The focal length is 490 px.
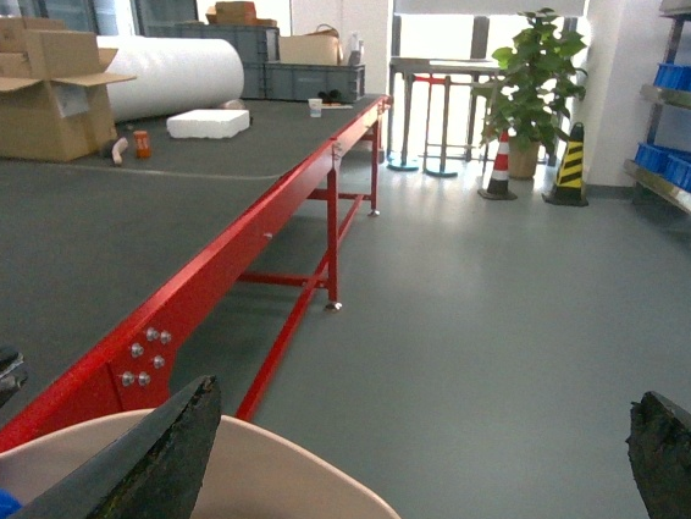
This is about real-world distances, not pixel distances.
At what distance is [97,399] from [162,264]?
35.8cm

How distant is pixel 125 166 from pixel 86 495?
176.3 cm

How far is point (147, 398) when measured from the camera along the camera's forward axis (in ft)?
2.530

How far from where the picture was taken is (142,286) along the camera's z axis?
2.940ft

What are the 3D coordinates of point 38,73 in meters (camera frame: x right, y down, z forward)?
(-0.929, -0.563, 1.528)

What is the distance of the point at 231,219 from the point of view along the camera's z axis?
1.210 meters

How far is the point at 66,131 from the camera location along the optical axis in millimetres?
1621

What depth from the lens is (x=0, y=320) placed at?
796 mm

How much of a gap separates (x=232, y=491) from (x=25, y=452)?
9.7 centimetres

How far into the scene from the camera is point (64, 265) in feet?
3.187

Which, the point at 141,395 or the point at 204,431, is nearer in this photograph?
the point at 204,431

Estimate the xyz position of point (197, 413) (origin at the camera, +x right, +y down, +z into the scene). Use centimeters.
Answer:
(-2.7, 2.8, 9.1)

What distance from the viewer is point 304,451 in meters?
0.225

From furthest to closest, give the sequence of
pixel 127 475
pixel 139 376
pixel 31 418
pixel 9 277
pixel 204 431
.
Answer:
pixel 9 277 → pixel 139 376 → pixel 31 418 → pixel 204 431 → pixel 127 475

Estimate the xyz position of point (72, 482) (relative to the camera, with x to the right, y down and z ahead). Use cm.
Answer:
(-4.0, 3.3, 7.3)

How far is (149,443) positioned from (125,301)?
84.2 cm

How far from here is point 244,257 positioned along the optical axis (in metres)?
1.154

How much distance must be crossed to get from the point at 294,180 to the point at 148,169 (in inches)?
19.41

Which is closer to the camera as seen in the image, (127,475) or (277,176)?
(127,475)

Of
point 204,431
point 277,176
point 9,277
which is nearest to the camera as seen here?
point 204,431

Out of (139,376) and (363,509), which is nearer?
(363,509)

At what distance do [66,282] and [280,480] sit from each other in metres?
0.831

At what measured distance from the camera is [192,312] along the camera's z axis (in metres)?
0.910
